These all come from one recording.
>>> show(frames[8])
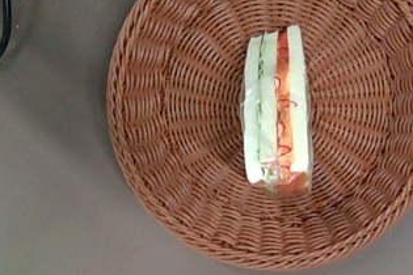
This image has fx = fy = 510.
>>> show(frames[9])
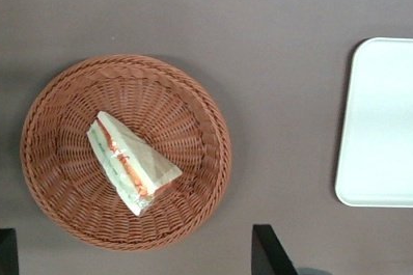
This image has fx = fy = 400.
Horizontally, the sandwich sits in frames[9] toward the left.
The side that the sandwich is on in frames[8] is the right.
